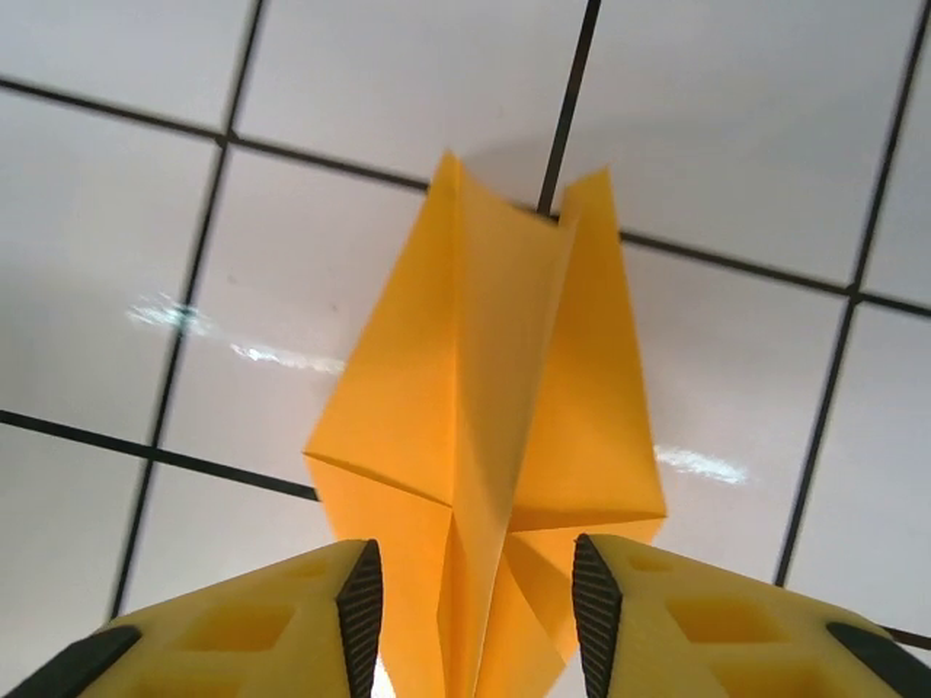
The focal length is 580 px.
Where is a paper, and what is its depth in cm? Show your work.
Pixel: (454, 461)
Edges: (306, 457), (644, 400)
Apparent span = sqrt((644 - 306)**2 + (457 - 400)**2) = 343 px
Real span ~ 10.5 cm
Depth = focal length * real span / apparent span = 580 * 10.5 / 343 = 17.8 cm
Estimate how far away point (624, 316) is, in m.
0.175
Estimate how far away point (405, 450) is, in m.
0.176
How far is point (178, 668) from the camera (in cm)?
5.7
